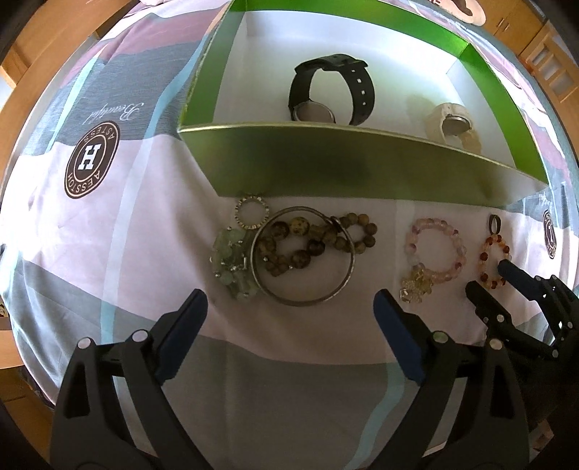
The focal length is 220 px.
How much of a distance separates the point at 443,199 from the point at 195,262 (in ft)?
0.60

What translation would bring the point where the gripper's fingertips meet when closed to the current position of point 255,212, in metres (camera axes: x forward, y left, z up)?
(0.007, 0.021, 0.046)

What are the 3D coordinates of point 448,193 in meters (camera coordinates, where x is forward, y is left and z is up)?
(0.128, -0.113, 0.026)

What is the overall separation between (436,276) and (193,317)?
16.0 centimetres

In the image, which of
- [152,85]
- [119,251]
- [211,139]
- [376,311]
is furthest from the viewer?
[152,85]

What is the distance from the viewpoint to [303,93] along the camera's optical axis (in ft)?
0.47

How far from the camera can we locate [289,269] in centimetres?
13.1

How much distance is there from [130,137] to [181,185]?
8.2 cm

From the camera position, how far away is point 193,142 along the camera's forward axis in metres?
0.08

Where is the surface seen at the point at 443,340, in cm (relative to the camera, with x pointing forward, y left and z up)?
(6.2, -5.9, -4.2)

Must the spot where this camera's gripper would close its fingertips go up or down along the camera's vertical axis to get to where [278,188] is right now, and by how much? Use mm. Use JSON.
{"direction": "up", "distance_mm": 59}

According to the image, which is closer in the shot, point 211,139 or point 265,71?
point 211,139

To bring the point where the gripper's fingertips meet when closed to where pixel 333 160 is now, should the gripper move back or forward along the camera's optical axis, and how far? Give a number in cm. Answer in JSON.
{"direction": "back", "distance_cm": 3.5}

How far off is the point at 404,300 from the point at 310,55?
0.23m

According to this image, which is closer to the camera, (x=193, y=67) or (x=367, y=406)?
(x=367, y=406)

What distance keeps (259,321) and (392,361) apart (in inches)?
3.75

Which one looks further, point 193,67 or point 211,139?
point 193,67

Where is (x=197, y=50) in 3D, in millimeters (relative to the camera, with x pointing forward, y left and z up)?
(170, 103, 200)

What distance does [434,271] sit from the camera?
0.14 meters

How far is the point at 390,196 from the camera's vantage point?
14.0cm

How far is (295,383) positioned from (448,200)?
6.86 inches

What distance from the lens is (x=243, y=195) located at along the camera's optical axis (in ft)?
0.44

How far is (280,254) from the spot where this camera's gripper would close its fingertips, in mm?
21

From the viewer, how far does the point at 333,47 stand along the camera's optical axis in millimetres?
180

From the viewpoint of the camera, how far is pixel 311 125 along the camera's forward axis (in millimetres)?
71

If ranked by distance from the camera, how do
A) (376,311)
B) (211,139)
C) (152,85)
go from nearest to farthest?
(211,139) → (376,311) → (152,85)

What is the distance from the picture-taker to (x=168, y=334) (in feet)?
0.23
